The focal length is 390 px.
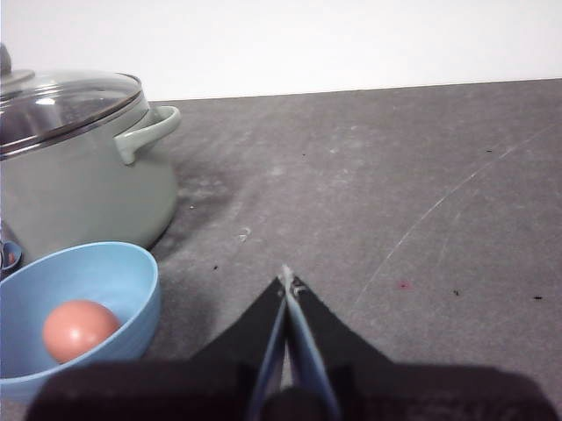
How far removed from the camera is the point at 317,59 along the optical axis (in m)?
0.738

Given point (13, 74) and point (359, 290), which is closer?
point (359, 290)

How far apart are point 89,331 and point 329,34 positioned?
634mm

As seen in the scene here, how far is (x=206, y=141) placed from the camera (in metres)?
0.617

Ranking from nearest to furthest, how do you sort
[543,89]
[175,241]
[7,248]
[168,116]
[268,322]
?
[268,322], [7,248], [168,116], [175,241], [543,89]

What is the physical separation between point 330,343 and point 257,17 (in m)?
0.742

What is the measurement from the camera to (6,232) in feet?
0.892

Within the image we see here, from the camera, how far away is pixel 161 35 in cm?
77.9

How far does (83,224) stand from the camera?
30.3cm

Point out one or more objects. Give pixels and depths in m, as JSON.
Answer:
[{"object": "small rounded egg", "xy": [80, 329], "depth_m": 0.254}]

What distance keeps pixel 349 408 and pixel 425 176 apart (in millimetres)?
406

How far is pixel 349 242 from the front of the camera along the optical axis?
0.355 m

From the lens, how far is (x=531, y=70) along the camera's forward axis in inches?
26.19

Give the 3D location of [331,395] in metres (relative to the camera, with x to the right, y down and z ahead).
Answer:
(0.008, 0.033, 0.071)

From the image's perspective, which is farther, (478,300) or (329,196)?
(329,196)

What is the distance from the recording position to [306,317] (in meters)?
0.099

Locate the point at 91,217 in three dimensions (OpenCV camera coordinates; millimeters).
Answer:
(-151, 7, 306)

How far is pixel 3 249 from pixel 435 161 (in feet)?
1.386
